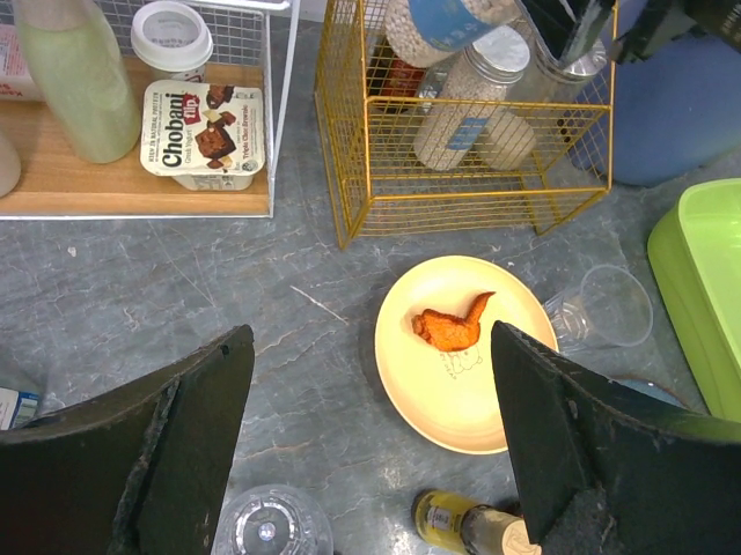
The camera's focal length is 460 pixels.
Q1. Would nudging the yoghurt pack a little to the right in the camera's view make the gap between the yoghurt pack and the gripper smaller or larger?
A1. smaller

Q2. Which arrow key, left or right, moves a cursor on this image from the yoghurt pack toward the chicken wing?
A2. right

Q3. Measuring in pixels up from the bottom edge of the photo, is the chicken wing at a greater height than the yoghurt pack?
A3. no

